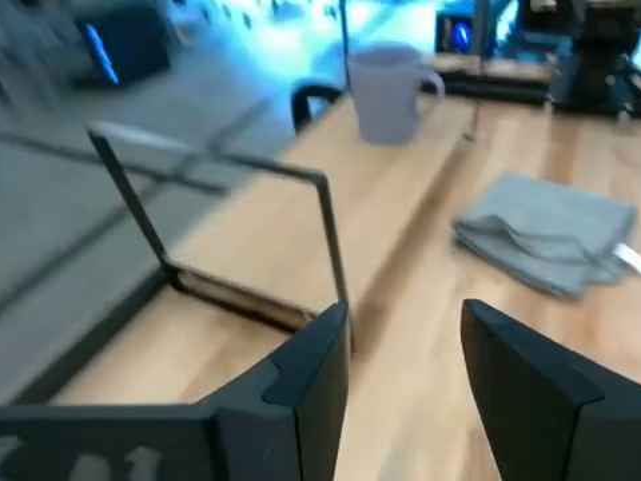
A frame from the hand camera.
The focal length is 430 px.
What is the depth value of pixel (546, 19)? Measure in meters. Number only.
0.489

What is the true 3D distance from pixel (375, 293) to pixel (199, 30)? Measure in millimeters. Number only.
4383

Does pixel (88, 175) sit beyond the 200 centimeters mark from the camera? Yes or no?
yes

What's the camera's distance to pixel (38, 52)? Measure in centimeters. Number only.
319.4

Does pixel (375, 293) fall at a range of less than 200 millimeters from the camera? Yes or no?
no

